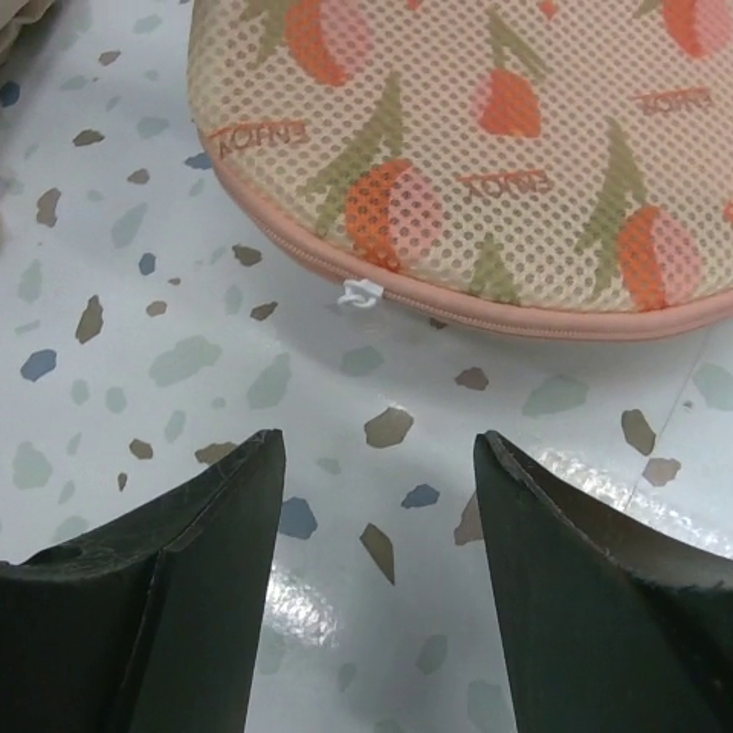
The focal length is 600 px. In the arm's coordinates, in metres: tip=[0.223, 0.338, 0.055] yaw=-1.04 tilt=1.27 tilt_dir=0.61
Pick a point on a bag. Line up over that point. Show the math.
Bag: pixel (547, 168)
Going straight down, the gripper lands at: (408, 481)
Offset right in the image: about 0.048 m
Offset up in the image: about 0.064 m
Image right, in the arm's axes = (cos(yaw), sin(yaw)) = (cos(-1.04), sin(-1.04)) = (0.506, -0.862)
Image up, in the arm's axes = (-sin(yaw), cos(yaw)) = (0.862, 0.506)
Move = offset right * image right + offset up * image up = 0.048 * (0.506, -0.862) + 0.064 * (0.862, 0.506) = (0.079, -0.009) m
Target = tip + move = (0.223, 0.338) + (0.079, -0.009) = (0.302, 0.329) m
Length of the move = sqrt(0.079^2 + (-0.009)^2) = 0.080 m
Lined up already (within 0.02 m)? 0.080 >= 0.02, so no
